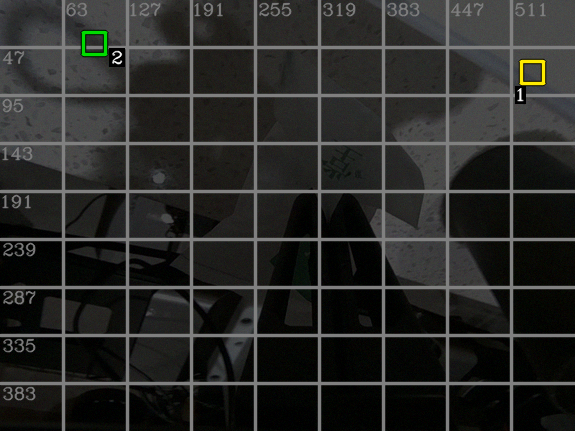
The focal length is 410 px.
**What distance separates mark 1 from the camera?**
19.8cm

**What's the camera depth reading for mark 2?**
16.9cm

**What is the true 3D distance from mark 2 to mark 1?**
20.1cm

